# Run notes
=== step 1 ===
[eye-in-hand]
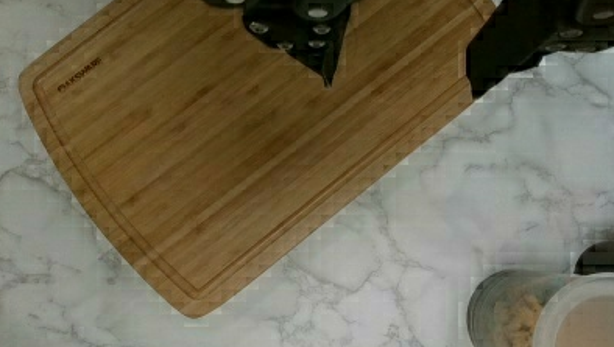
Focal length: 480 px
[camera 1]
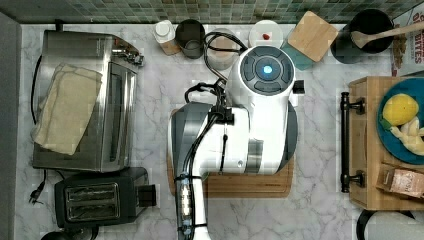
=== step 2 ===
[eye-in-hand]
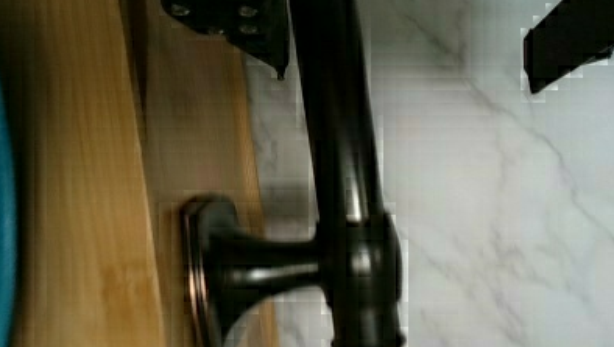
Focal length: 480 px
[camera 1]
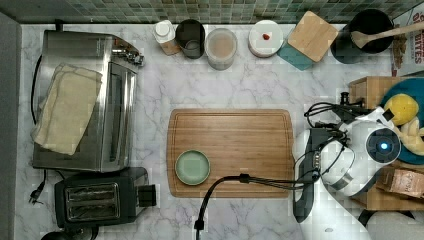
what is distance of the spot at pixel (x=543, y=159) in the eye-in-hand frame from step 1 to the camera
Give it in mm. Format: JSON {"answer_mm": 464}
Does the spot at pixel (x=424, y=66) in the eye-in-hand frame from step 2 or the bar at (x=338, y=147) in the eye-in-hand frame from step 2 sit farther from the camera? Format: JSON {"answer": "spot at pixel (x=424, y=66) in the eye-in-hand frame from step 2"}
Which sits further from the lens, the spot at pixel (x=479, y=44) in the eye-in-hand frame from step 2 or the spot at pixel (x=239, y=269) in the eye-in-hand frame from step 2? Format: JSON {"answer": "spot at pixel (x=479, y=44) in the eye-in-hand frame from step 2"}
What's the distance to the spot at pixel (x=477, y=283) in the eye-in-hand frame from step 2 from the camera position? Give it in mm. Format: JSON {"answer_mm": 236}
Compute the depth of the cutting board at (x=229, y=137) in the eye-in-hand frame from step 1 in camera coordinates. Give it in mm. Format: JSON {"answer_mm": 457}
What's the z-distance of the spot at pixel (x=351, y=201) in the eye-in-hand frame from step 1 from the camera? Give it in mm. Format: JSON {"answer_mm": 454}
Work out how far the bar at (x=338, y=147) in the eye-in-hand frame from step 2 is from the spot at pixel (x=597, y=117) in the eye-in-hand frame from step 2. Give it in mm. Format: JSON {"answer_mm": 150}
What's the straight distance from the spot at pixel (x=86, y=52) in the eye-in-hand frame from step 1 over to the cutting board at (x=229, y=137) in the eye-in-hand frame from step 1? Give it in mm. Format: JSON {"answer_mm": 169}
